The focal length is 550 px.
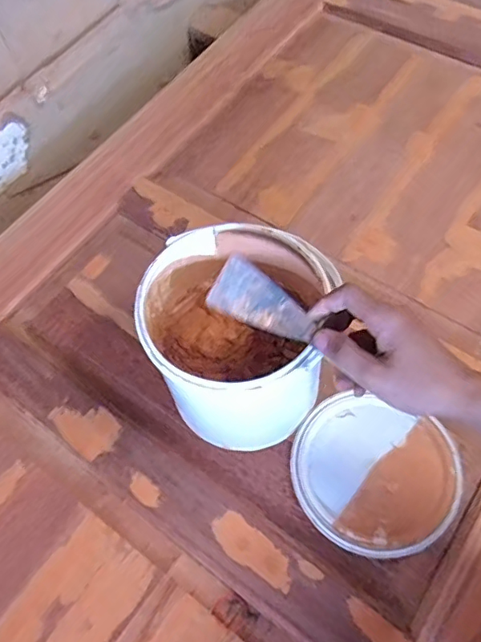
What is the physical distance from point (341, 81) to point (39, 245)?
1.857ft

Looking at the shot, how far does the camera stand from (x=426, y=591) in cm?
54.6

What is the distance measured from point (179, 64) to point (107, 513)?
97.8 cm

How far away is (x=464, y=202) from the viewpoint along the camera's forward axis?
77.4cm

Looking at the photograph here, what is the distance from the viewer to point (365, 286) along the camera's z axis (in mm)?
727

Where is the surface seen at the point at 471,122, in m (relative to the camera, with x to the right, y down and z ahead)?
(0.369, -0.317, 0.866)

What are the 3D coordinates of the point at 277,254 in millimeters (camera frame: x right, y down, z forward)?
(38, -68, 557)

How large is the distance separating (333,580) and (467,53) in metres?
0.88

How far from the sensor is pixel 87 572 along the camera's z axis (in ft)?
1.89

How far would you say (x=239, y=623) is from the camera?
21.32 inches

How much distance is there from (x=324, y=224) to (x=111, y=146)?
372 millimetres

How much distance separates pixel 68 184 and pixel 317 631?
675mm

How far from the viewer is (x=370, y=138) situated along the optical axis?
838 millimetres

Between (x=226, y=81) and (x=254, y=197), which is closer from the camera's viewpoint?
(x=254, y=197)

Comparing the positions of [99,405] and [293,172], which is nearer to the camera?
[99,405]

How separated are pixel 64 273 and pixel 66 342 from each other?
0.11 m

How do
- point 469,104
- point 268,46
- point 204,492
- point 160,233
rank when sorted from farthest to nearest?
1. point 268,46
2. point 469,104
3. point 160,233
4. point 204,492

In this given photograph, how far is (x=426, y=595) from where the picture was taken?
544mm

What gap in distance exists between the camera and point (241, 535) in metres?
0.57

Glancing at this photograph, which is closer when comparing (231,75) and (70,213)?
(70,213)

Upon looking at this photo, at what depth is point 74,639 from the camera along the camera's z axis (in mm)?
547

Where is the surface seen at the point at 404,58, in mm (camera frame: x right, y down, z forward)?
(281, -450, 930)

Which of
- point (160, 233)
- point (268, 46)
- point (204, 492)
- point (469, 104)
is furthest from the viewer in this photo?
point (268, 46)
